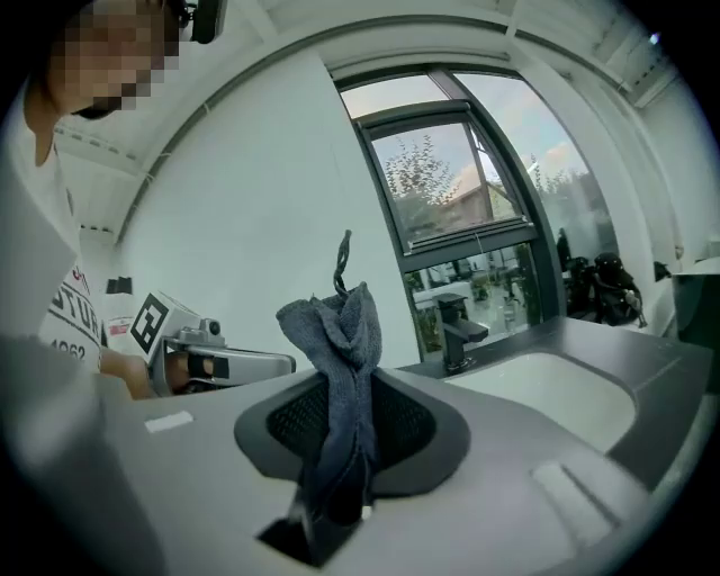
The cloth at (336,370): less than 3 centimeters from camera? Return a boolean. false
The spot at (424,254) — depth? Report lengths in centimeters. ~71.4 centimeters
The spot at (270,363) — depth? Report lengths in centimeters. ~14.8 centimeters
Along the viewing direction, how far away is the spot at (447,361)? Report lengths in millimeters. ~376 millimeters
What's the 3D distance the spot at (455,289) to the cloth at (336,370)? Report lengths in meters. ~0.892 meters
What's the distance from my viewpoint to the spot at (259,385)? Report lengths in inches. ~2.3 inches
